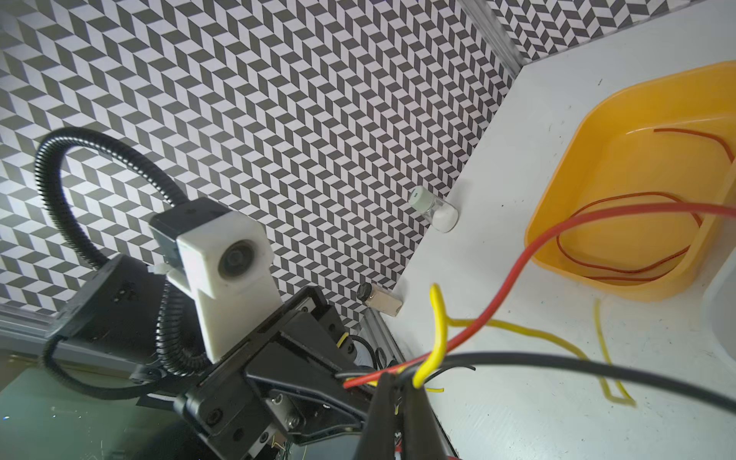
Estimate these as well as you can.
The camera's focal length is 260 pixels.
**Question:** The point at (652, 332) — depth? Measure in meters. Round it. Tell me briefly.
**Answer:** About 0.27 m from the camera.

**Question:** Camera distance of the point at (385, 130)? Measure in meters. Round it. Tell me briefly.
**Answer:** Around 0.65 m.

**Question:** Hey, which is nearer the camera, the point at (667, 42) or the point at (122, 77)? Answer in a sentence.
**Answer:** The nearer one is the point at (667, 42).

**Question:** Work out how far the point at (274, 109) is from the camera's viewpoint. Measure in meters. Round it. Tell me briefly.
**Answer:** Looks like 0.55 m.

